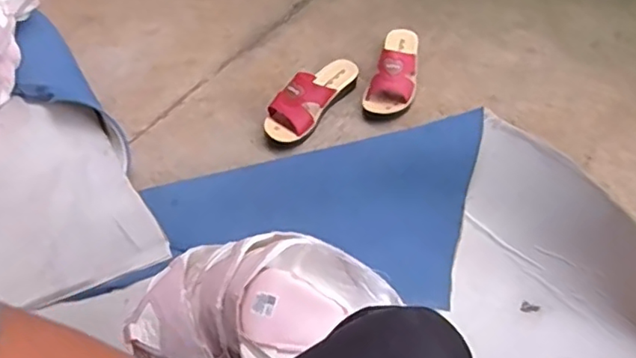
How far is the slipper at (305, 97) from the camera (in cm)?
109.4
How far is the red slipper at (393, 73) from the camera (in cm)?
112.7
